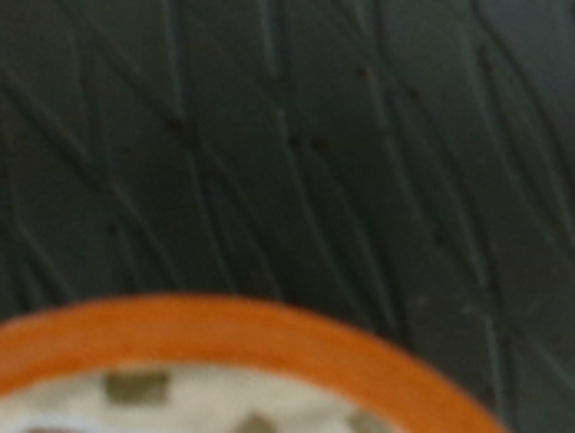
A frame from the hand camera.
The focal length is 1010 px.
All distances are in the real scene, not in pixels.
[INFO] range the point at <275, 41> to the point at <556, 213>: 32 millimeters
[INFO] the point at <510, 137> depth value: 98 millimeters
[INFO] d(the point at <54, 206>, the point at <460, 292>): 41 millimeters
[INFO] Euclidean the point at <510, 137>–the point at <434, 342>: 22 millimeters
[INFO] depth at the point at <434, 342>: 99 millimeters
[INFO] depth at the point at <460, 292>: 99 millimeters
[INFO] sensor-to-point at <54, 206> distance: 102 millimeters
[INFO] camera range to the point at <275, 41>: 100 millimeters
